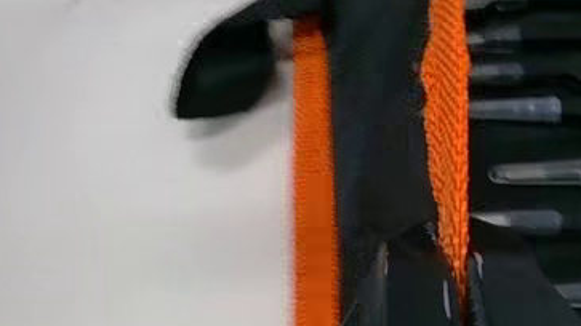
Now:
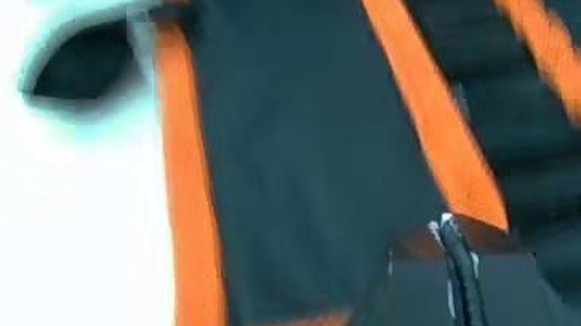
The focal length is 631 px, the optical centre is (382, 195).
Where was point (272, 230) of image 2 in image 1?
hidden
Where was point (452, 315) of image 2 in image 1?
on the gripper
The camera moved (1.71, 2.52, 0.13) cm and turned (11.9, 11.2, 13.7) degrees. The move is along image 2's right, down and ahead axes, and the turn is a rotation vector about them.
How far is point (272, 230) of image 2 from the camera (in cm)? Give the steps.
Match in image 1: hidden, so can't triangulate
Depth by eye ≈ 13.2 cm
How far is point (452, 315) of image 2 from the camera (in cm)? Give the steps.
Match in image 1: it moves with the camera, so can't triangulate
Depth by eye ≈ 6.9 cm
